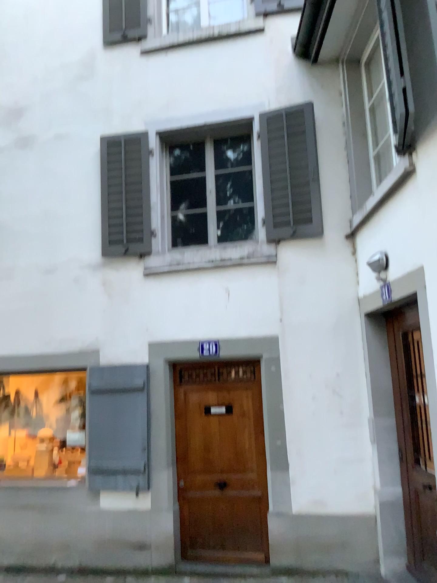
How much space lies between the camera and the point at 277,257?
15.9 feet

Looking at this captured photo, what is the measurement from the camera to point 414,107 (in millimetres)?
3072

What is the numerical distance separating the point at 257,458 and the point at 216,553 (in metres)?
0.97

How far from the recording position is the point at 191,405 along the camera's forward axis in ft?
16.4

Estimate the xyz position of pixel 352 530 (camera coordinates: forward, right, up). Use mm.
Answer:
(4266, 1184, -2147)

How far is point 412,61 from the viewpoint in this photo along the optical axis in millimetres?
3113

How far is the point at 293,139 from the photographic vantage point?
16.2 feet

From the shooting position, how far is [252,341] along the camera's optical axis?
4.82m

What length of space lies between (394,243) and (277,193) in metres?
1.56

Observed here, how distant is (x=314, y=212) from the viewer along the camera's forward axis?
15.8ft

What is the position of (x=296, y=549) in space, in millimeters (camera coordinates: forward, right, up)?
(4391, 706, -2374)

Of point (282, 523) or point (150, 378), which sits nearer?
point (282, 523)

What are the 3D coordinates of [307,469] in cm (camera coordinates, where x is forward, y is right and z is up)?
(450, 83, -170)

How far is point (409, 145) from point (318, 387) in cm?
236

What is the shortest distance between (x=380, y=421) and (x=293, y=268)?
1611 mm

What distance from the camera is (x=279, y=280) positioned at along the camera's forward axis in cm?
480

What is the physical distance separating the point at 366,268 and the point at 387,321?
0.49 meters

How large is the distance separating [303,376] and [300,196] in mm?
1758

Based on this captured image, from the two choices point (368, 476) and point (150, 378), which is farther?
point (150, 378)

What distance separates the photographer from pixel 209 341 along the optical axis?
4.86 metres
